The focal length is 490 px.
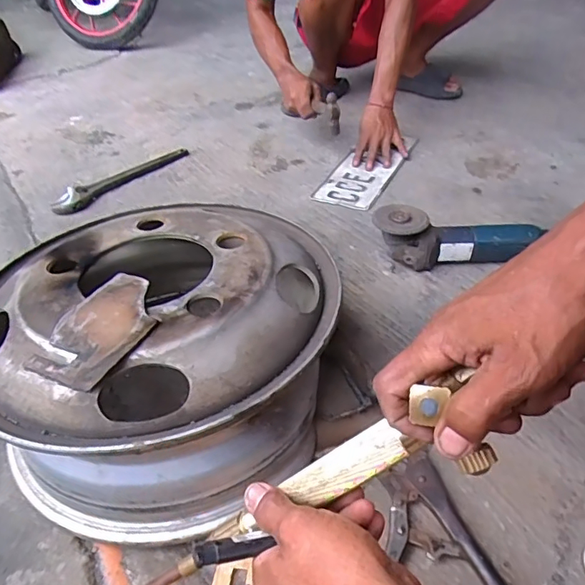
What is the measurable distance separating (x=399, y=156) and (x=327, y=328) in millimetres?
846

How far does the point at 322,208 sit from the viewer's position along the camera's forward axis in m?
1.08

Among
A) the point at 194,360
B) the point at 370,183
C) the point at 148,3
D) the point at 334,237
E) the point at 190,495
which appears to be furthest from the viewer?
the point at 148,3

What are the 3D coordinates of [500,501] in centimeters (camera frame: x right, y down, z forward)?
(23.2, 23.4, 54.9)

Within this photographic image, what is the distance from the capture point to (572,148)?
1237 mm

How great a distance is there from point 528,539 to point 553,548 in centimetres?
2.4

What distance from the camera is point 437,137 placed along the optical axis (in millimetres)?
1348

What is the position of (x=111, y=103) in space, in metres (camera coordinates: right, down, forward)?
(-0.643, -0.673, 1.749)

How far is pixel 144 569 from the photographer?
1.651ft

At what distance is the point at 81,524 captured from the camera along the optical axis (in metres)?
0.52

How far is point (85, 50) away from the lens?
2.32 m

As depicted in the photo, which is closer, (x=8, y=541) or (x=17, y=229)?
(x=8, y=541)

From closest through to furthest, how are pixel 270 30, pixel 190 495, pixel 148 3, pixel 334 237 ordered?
1. pixel 190 495
2. pixel 334 237
3. pixel 270 30
4. pixel 148 3

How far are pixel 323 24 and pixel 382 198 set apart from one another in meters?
0.56

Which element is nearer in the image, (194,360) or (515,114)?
(194,360)

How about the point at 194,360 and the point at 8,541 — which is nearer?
the point at 194,360

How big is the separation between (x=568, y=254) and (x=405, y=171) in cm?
99.3

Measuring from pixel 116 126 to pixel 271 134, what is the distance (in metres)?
0.52

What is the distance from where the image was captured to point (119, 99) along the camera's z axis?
1774 millimetres

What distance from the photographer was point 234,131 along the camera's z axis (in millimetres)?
1466

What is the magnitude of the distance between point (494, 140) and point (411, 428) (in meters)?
1.21

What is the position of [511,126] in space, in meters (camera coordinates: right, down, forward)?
(0.600, -0.453, 1.346)

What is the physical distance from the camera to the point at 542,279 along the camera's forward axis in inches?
10.15
